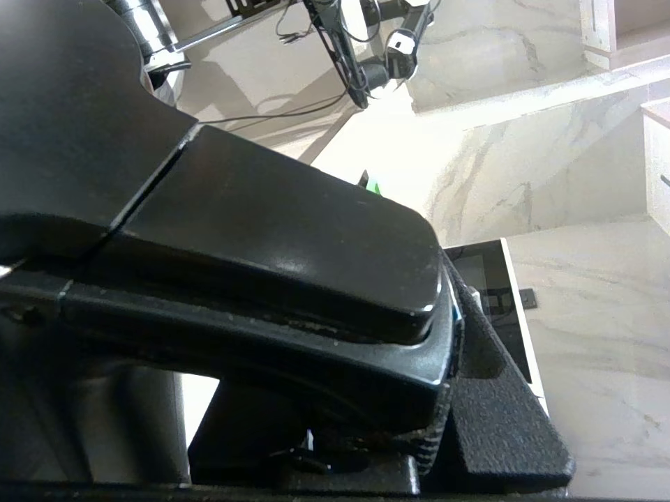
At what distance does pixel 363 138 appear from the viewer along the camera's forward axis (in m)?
1.140

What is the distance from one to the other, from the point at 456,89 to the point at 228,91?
3.116 ft

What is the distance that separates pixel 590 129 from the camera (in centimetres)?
133.4

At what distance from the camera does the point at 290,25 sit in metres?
1.263

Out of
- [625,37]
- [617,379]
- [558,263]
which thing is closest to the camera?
[617,379]

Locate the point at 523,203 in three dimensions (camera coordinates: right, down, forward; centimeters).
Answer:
(61.0, -15.3, 148.1)

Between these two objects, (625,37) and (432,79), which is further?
(432,79)

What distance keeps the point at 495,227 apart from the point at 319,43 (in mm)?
819

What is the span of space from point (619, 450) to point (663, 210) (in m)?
0.790

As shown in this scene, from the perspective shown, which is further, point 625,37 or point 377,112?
point 625,37

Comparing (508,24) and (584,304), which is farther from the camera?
(508,24)

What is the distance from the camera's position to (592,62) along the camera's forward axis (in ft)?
5.508

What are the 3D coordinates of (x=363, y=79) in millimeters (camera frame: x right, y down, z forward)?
(76, -449, 1198)

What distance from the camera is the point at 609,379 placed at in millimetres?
944

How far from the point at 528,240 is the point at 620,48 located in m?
0.745

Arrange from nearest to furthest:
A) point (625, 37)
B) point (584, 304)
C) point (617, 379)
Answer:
point (617, 379) → point (584, 304) → point (625, 37)

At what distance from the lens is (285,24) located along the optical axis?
1266 millimetres

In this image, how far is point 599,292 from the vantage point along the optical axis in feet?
3.845

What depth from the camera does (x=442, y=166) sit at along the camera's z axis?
1.485 metres

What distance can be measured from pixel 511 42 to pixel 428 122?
477 millimetres

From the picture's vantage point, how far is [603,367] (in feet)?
3.191

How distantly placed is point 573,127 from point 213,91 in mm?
1135

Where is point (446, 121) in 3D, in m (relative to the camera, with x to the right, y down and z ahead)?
(0.387, -0.449, 1.590)
